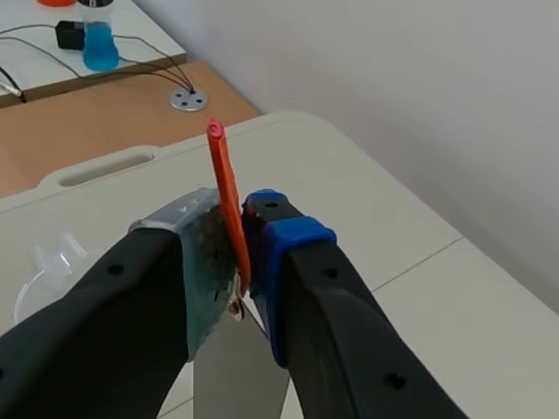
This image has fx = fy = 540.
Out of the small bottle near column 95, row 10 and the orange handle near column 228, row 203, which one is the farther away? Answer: The small bottle.
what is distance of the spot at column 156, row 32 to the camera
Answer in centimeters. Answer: Roughly 119.0cm.
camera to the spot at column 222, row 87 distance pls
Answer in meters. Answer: Roughly 1.094m.
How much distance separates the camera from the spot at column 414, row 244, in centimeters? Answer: Roughly 55.6cm.
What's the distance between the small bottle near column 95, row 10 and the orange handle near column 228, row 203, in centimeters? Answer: Roughly 100.9cm.
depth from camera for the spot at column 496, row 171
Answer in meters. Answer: Roughly 0.678m.
